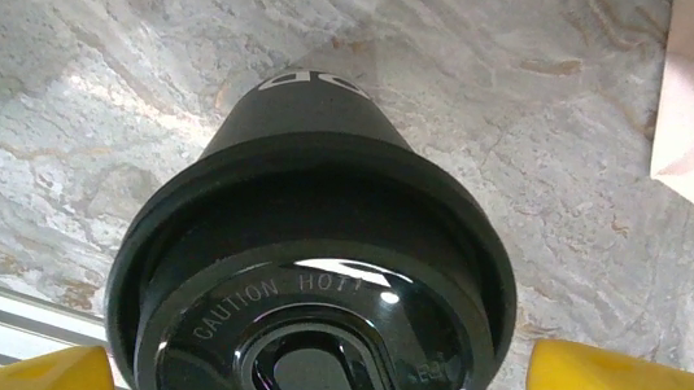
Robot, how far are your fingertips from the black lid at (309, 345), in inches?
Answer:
0.2 inches
